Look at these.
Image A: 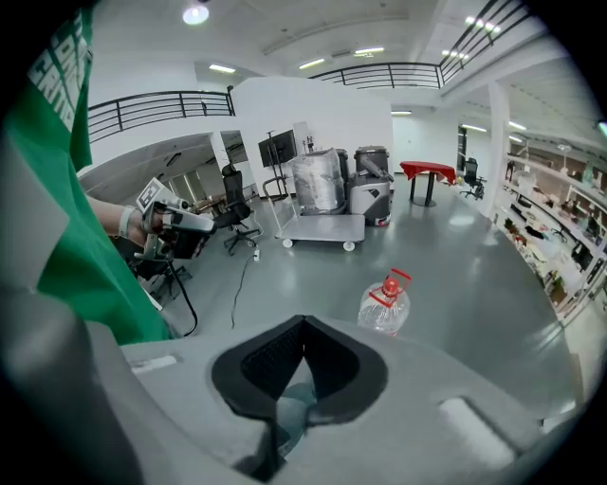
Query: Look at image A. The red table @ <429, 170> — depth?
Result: Roughly 1.68 m.
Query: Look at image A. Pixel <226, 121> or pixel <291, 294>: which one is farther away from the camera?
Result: Pixel <226, 121>.
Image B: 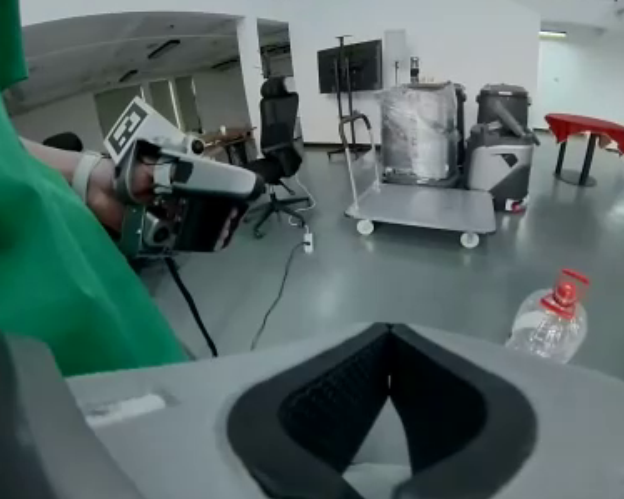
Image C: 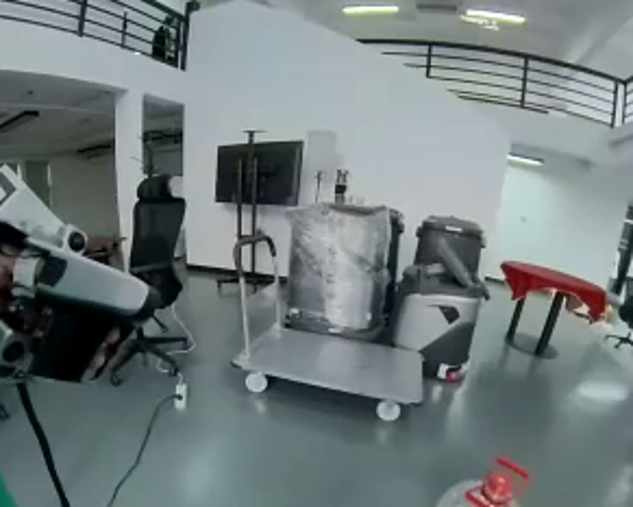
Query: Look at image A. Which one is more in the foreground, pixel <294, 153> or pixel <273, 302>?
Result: Pixel <273, 302>.
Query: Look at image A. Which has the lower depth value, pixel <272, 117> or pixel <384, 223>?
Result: Pixel <384, 223>.
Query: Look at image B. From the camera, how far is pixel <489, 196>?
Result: Roughly 1.66 m.
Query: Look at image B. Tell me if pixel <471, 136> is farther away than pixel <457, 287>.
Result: Yes.
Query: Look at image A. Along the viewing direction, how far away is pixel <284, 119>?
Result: Roughly 2.86 m.
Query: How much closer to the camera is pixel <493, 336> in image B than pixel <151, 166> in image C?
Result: 2.45 m.
